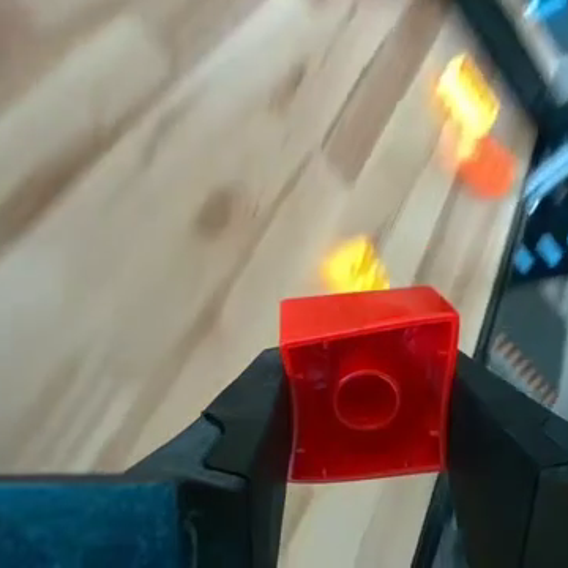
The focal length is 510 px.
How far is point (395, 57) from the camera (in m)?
0.44
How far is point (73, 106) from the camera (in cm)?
25.3
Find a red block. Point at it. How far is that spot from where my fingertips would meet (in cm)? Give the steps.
Where the fingertips would meet: at (364, 378), depth ≈ 11.0 cm
Red block: at (368, 341), depth ≈ 9.3 cm
Forward = object depth - fingertip depth = 9.3 - 11.0 = -1.7 cm
Right of the fingertips ≈ -0.1 cm
Down from the fingertips ≈ -0.9 cm
Total distance = √(forward² + right² + down²) = √((-1.7)² + (-0.1)² + (-0.9)²) = 1.9 cm
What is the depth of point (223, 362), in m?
0.28
